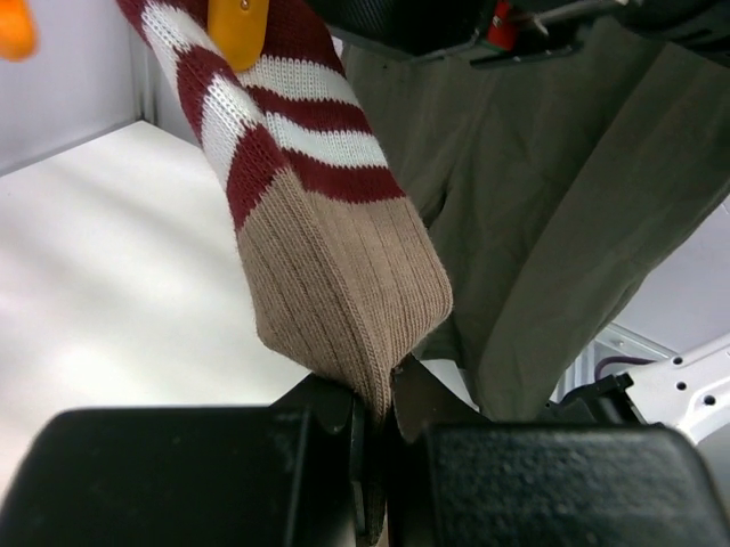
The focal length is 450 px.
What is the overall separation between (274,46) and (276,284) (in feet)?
0.205

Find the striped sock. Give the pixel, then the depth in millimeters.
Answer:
(332, 262), 89 millimeters

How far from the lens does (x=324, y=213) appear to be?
9.7 cm

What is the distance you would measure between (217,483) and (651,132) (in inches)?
14.15

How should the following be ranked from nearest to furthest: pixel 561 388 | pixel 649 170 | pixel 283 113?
1. pixel 283 113
2. pixel 649 170
3. pixel 561 388

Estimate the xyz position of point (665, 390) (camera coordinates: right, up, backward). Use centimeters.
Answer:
(23.4, -9.2, -35.0)

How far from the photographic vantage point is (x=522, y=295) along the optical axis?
410 millimetres

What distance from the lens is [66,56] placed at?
0.602m

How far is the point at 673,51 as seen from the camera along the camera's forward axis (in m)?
0.292

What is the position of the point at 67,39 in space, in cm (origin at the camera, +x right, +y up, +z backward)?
(-40.7, 31.5, -59.1)

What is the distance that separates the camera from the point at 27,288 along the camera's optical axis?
1.495ft

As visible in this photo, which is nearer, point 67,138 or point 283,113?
point 283,113

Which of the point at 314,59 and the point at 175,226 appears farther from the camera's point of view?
the point at 175,226

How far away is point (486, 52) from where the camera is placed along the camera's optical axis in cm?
12.5

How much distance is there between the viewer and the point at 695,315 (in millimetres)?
632

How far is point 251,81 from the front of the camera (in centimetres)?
10.8

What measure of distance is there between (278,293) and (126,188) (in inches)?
24.26

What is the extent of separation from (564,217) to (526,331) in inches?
4.38
